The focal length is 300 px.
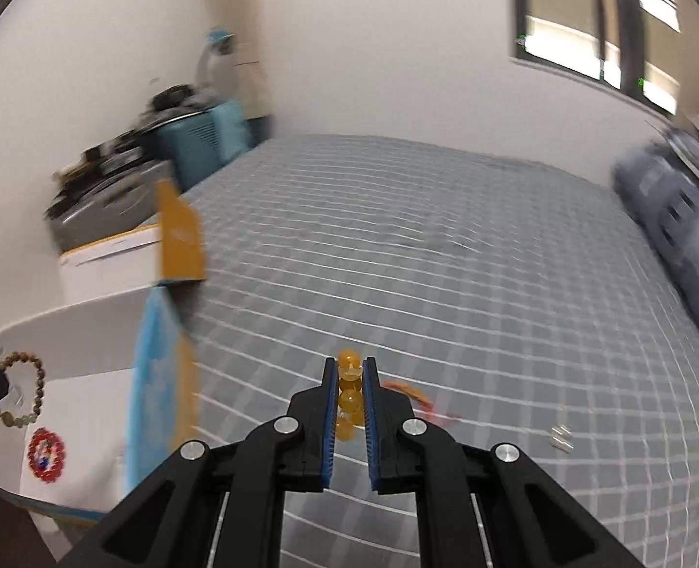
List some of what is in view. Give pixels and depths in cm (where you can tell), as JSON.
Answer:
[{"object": "checked bed", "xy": [443, 269], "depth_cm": 50.1}, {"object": "red beaded bracelet", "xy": [46, 448]}]

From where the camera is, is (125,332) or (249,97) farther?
(249,97)

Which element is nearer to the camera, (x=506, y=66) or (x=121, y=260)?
(x=121, y=260)

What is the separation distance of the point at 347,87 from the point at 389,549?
125.0cm

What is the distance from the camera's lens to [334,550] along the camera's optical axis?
0.578 feet

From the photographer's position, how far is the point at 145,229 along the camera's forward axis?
45.7 centimetres

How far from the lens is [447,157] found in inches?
35.85

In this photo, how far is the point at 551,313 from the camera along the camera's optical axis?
15.88 inches

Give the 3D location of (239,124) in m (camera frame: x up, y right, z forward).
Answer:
(0.630, -0.435, 1.010)

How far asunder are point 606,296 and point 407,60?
0.96m

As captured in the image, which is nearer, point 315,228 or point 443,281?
point 443,281

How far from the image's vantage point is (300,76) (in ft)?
3.25

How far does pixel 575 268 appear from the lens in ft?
1.65

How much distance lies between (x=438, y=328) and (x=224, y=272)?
1.200 feet

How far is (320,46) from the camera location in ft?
2.92

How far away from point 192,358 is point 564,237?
2.633 feet

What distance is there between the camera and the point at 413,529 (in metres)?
0.19

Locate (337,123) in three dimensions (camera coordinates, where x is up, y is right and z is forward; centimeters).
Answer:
(63.7, -5.1, 107.0)
